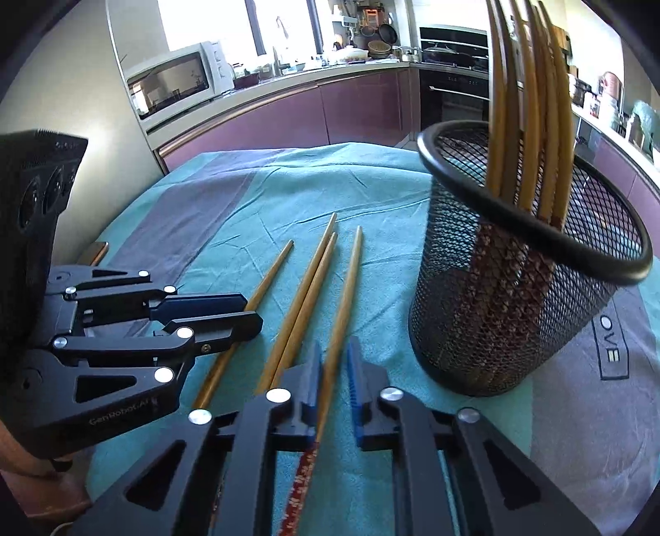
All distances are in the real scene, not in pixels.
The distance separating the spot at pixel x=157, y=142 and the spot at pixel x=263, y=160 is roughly 0.381 meters.
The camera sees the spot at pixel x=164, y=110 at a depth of 0.514 meters.
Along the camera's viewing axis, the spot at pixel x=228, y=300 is 0.136 meters out.
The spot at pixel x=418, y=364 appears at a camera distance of 0.116 meters.
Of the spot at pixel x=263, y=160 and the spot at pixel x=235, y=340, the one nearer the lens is the spot at pixel x=235, y=340.
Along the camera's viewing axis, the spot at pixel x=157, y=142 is 0.410 meters out.
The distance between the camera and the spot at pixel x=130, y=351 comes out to 0.070 meters.
